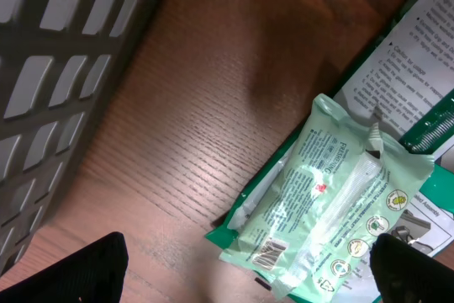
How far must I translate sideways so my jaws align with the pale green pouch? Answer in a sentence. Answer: Measured sideways from the fingers, the position of the pale green pouch is 6 cm right.
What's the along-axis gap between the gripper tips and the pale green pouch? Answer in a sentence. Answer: The axial distance from the jaws to the pale green pouch is 7 cm.
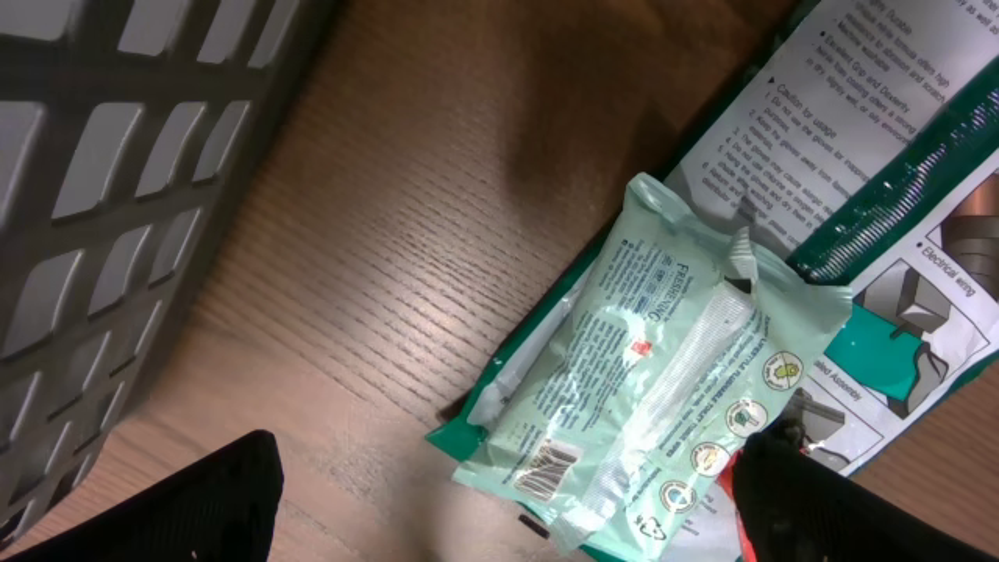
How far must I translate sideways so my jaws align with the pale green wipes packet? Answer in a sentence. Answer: Measured sideways from the fingers, the position of the pale green wipes packet is 5 cm right.
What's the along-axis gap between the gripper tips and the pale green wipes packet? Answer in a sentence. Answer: The axial distance from the jaws to the pale green wipes packet is 6 cm.
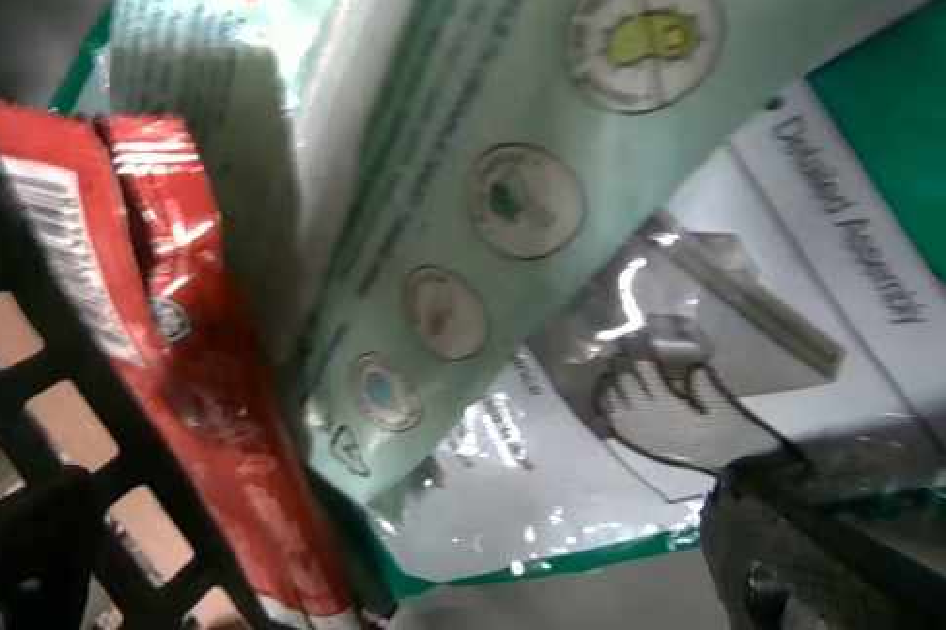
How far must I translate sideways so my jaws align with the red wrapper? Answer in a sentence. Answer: Measured sideways from the fingers, the position of the red wrapper is 3 cm left.
